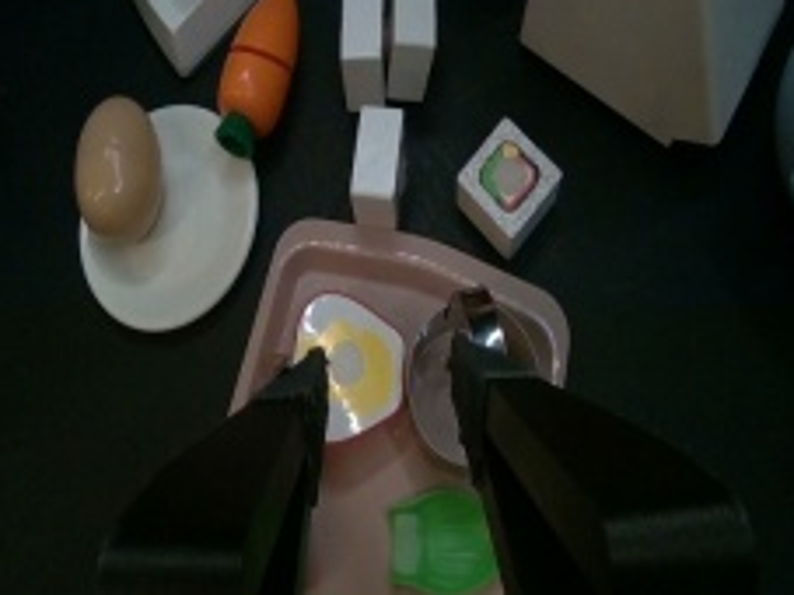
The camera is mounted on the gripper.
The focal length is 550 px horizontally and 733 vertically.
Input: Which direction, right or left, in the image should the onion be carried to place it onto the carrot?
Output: right
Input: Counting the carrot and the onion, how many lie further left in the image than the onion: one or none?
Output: none
